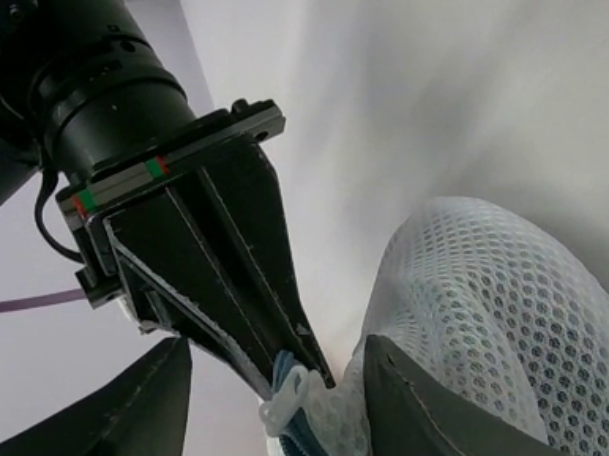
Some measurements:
1. Could you check if the spot at (538, 370) is closer to the camera than 0.34 meters? Answer yes or no.
yes
2. What's the z-distance of the spot at (385, 57) from the camera? Measure in m.
0.312 meters or so.
3. Tell me the distance from the camera to the spot at (172, 204). Measure in m.
About 0.186 meters from the camera.
